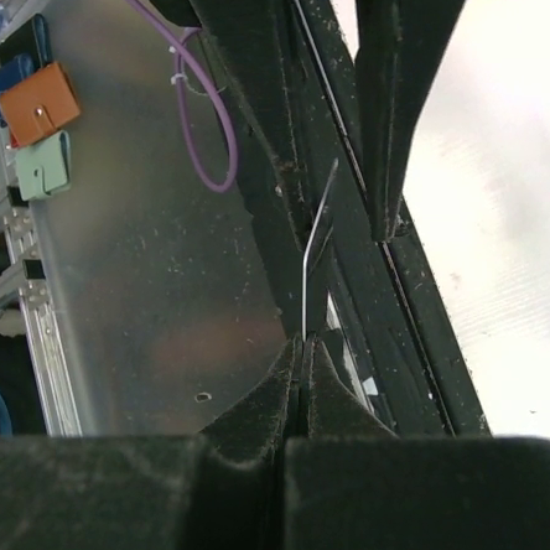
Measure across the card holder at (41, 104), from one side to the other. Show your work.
Real span: about 8.1 cm
Opposite edges: (24, 80), (54, 131)
Span in the image = sqrt((54 - 24)^2 + (131 - 80)^2) = 59 px
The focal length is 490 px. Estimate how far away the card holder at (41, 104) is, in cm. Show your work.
Distance from the camera = focal length * real span / span in the image = 490 * 8.1 / 59 = 67.3 cm
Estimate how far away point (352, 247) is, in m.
0.44
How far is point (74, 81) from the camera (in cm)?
65.2
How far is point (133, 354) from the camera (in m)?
0.60
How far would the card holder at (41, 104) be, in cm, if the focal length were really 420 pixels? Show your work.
Distance from the camera = focal length * real span / span in the image = 420 * 8.1 / 59 = 57.7 cm
